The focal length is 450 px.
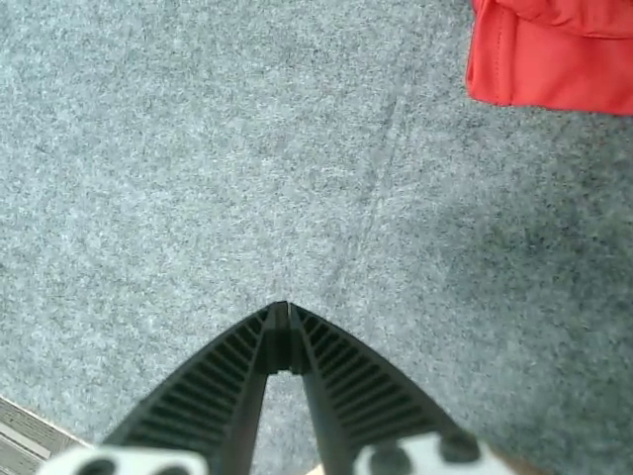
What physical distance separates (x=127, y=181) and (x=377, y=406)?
23.3cm

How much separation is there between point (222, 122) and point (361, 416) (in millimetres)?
211

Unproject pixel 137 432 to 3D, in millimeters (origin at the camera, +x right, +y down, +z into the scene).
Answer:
(-33, 36, 83)

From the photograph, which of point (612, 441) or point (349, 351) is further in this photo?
point (612, 441)

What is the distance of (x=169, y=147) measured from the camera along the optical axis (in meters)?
0.27

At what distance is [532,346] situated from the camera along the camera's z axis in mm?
213

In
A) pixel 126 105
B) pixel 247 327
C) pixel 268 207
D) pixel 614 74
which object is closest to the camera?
pixel 247 327

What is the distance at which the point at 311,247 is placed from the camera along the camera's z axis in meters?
0.24

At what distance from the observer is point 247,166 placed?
0.25 m

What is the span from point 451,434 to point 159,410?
0.182ft

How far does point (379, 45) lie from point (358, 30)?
15 millimetres

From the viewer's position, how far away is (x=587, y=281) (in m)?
0.21

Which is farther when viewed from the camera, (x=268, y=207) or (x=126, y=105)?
(x=126, y=105)

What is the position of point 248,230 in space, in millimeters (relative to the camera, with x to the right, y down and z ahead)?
(-37, -5, 251)

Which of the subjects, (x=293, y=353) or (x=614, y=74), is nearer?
(x=293, y=353)

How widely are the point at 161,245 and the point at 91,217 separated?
5.2cm

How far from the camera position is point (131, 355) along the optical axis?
0.860ft

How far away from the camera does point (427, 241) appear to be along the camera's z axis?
227mm

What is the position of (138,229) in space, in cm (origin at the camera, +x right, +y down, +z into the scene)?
(-10.5, -0.6, 26.8)

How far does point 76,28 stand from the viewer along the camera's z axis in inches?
11.40

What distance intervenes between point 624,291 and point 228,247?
0.20m

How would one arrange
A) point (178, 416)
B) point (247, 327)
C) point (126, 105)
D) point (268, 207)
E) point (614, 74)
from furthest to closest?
point (126, 105) > point (268, 207) > point (614, 74) > point (247, 327) > point (178, 416)

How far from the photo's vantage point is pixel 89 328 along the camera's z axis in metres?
0.27
